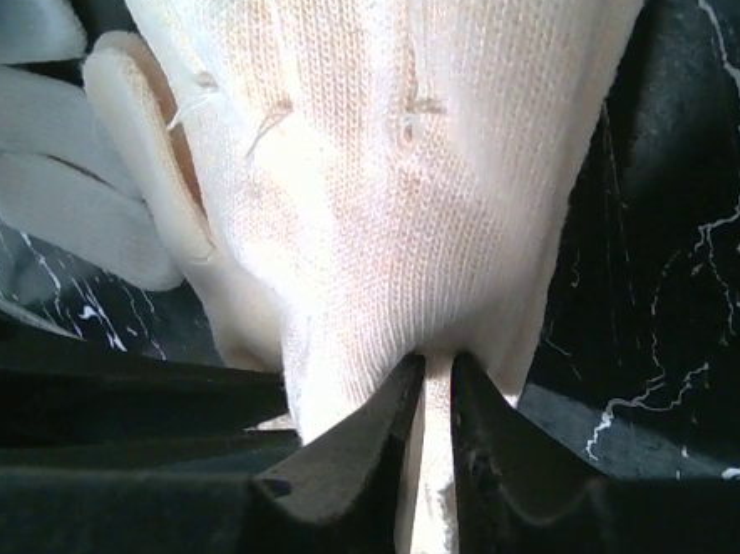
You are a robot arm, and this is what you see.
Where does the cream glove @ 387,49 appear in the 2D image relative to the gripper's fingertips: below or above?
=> above
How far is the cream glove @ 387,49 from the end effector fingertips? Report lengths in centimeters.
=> 7
